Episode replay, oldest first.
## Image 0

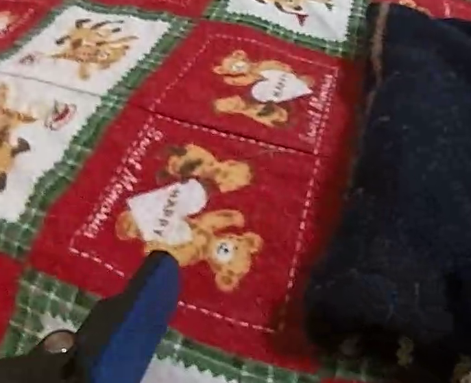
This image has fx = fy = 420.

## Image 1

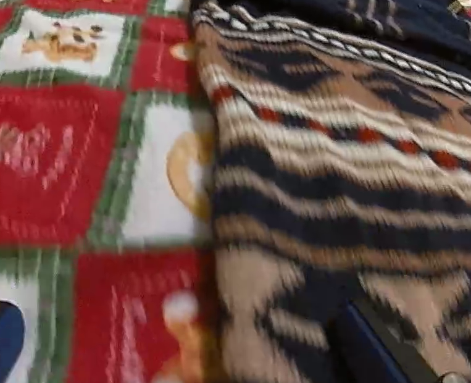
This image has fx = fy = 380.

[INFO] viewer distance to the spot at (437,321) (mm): 114
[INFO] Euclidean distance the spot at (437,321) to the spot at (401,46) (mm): 219
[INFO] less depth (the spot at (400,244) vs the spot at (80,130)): spot at (400,244)
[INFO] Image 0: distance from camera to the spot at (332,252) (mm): 122
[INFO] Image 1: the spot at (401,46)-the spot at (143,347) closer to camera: spot at (143,347)
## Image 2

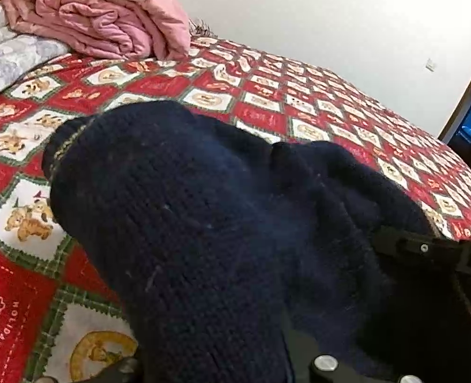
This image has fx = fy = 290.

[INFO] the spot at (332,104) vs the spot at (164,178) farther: spot at (332,104)
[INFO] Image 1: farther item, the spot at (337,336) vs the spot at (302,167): spot at (302,167)
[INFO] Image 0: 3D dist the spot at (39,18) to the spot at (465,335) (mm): 262
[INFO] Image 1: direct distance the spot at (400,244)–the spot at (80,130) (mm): 138
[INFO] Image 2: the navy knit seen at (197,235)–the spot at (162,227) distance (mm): 11
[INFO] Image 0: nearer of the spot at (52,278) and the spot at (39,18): spot at (52,278)
